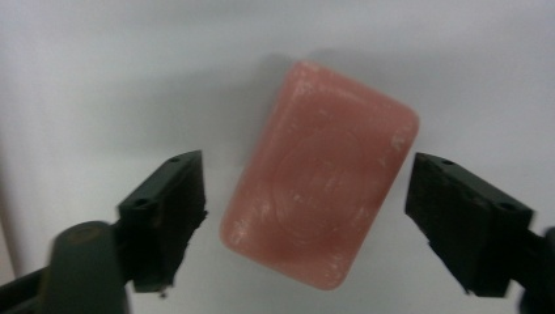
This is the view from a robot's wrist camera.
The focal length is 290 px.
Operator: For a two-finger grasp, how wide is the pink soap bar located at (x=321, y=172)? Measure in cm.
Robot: About 5.0 centimetres
